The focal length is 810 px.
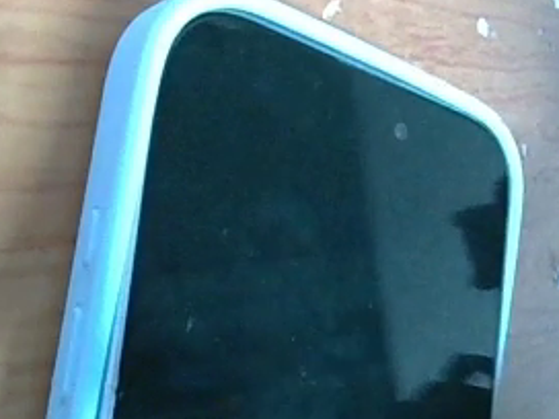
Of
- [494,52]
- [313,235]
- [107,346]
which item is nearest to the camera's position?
[107,346]

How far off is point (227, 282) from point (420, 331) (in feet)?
0.131

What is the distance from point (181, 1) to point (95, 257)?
0.033 metres

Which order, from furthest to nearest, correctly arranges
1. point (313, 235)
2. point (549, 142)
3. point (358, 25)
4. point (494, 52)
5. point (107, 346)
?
1. point (549, 142)
2. point (494, 52)
3. point (358, 25)
4. point (313, 235)
5. point (107, 346)

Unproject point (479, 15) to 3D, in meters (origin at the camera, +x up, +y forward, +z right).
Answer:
(0.042, 0.183, 0.043)

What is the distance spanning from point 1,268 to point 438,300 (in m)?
0.071

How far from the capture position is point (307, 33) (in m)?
0.113

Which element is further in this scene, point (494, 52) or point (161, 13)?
point (494, 52)

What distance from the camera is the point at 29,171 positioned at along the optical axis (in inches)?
3.80

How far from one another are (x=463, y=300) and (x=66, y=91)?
0.242 feet

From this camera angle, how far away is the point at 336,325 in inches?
4.55

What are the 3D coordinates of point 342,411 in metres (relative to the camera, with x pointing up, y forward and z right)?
(-0.030, 0.116, 0.009)

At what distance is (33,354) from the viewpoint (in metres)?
0.096

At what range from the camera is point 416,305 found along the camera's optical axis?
0.418 ft

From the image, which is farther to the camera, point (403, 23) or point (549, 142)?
point (549, 142)

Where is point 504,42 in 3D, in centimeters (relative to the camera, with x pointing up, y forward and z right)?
(3.8, 19.2, 5.1)

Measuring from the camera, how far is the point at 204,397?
0.100m

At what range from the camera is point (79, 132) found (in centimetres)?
10.2

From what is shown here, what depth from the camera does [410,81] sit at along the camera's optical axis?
0.420ft

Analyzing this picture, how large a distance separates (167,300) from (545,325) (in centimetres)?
14.4

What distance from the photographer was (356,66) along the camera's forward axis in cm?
12.0

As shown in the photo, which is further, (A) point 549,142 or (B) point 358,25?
(A) point 549,142

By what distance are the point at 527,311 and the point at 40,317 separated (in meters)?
0.141
